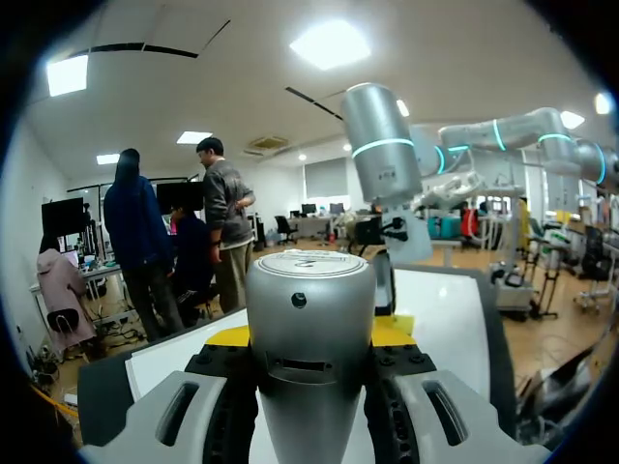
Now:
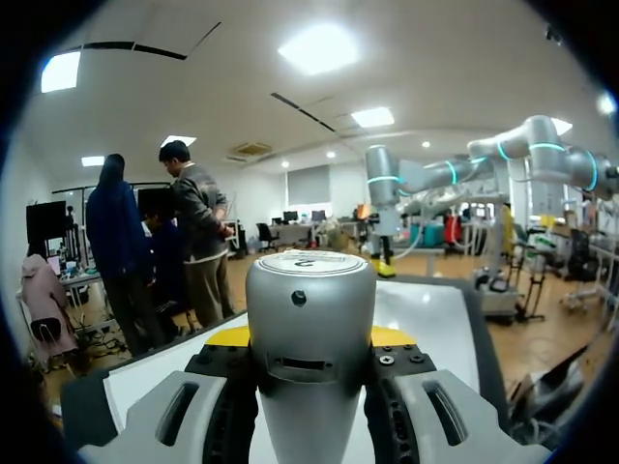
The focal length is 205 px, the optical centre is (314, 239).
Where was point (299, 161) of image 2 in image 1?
[316, 154]
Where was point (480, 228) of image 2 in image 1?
[496, 222]
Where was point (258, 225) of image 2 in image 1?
[277, 218]
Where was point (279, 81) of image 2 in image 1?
[292, 76]
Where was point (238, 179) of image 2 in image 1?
[255, 173]
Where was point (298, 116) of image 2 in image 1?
[313, 110]
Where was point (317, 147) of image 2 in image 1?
[334, 140]
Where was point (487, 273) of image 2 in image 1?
[503, 267]
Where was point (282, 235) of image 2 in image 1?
[301, 227]
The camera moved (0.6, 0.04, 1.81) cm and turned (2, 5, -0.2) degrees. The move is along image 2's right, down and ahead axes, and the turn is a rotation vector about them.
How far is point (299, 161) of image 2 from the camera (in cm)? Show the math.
In image 1: (316, 154)
Lens distortion: small
Without the rotation = (316, 154) rotated by (-2, -5, 0.2) degrees = (298, 162)
Disparity in x = 298 - 299 = -1 px, too small to triangulate
Depth ≈ 533.1 cm
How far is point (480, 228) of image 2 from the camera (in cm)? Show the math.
In image 1: (496, 222)
Lens distortion: too large to triangulate
Depth ≈ 338.0 cm
